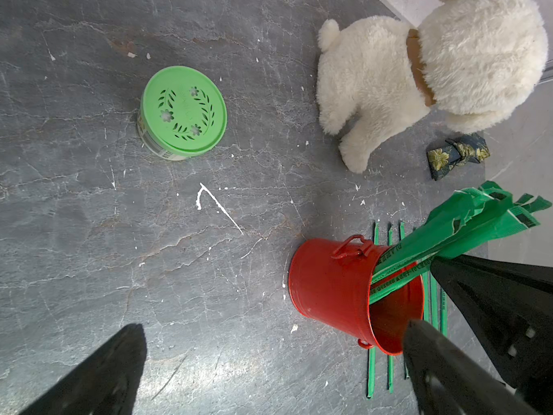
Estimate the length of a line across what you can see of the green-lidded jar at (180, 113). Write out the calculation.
Physical size: about 6.8 cm
Edge pixels: (140, 105), (227, 124)
Apparent size = sqrt((227 - 140)^2 + (124 - 105)^2) = 89 px
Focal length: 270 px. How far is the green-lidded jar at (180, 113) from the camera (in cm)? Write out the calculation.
Depth = focal length * physical size / apparent size = 270 * 6.8 / 89 = 20.6 cm
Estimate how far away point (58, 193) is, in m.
0.208
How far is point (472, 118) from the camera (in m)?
0.300
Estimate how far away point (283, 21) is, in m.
0.350
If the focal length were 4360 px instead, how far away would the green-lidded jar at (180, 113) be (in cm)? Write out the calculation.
Depth = focal length * physical size / apparent size = 4360 * 6.8 / 89 = 333.1 cm
